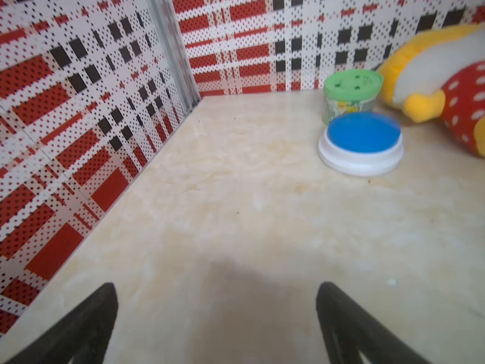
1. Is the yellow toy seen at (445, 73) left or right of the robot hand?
right
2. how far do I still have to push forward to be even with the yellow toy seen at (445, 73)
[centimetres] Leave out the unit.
19.4
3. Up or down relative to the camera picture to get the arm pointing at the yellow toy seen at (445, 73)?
up
